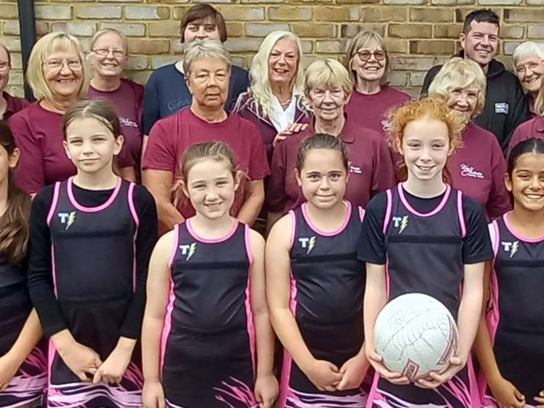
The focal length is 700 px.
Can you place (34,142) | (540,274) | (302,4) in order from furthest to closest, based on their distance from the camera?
(302,4) → (34,142) → (540,274)

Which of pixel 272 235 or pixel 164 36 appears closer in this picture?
pixel 272 235

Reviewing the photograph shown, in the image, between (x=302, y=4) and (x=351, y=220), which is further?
(x=302, y=4)

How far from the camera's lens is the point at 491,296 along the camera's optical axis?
2.67 m

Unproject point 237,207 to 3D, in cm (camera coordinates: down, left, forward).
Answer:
(1, 15, 326)

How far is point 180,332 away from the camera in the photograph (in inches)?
105

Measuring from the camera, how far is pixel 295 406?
9.07ft

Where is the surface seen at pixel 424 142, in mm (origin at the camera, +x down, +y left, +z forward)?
(-225, -564, 2519)

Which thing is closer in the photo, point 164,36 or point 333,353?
point 333,353

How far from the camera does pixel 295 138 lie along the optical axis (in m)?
3.29

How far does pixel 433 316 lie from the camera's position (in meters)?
2.33

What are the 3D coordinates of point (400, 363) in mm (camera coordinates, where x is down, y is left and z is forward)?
(536, -436, 2356)

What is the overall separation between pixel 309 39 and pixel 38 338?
236 centimetres

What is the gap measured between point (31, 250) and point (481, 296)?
5.59ft

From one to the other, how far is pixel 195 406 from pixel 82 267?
675mm

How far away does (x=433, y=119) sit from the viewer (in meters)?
2.55

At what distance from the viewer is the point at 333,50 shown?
4.25 m

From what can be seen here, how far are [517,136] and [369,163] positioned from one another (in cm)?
74

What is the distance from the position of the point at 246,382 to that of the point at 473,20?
2376mm

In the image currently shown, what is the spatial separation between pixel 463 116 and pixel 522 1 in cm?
147

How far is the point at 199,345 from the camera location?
2.65 meters

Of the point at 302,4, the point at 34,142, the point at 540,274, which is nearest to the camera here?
the point at 540,274

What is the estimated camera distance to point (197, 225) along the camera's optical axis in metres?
2.71
